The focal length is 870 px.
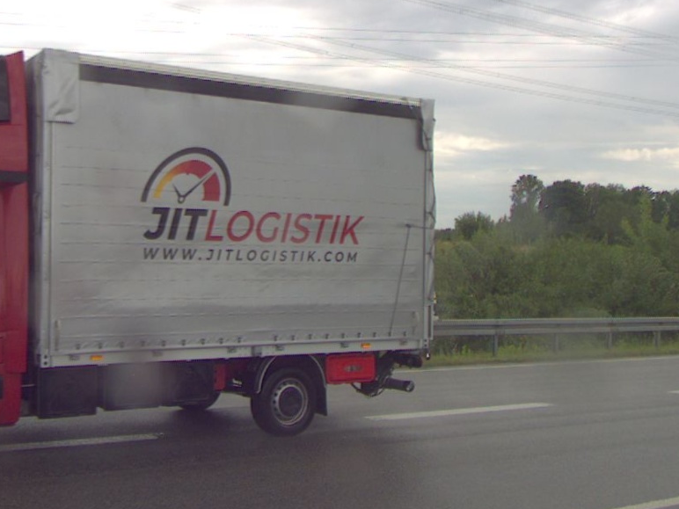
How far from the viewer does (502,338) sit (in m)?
10.1

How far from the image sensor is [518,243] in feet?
33.5

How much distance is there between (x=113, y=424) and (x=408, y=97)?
433 cm

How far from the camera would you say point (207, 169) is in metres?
7.61

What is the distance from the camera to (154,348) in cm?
745

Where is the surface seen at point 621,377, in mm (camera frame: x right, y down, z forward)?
(4188, 1829, 14439)

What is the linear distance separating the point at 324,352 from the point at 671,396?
20.0 ft

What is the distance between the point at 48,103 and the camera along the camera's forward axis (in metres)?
8.44

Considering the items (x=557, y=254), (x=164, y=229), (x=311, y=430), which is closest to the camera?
(x=164, y=229)

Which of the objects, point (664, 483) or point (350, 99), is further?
point (350, 99)

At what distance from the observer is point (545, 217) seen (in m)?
30.1

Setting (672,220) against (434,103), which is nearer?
(434,103)

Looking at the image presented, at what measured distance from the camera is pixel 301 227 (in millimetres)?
8311

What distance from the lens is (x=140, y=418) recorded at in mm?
7433

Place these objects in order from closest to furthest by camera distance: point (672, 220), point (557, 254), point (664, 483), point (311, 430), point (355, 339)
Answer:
point (664, 483) < point (311, 430) < point (355, 339) < point (557, 254) < point (672, 220)

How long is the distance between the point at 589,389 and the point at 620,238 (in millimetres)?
26291

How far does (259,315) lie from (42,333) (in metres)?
2.04

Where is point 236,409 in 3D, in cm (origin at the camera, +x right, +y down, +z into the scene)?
(-111, 161, 933)

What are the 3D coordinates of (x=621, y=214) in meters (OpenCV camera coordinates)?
(11.13, -1.57, 38.60)

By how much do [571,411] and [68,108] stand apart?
21.6 ft

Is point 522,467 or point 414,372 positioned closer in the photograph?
point 522,467

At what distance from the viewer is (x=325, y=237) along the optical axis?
8.52 m

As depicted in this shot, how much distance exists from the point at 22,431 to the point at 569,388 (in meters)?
8.31
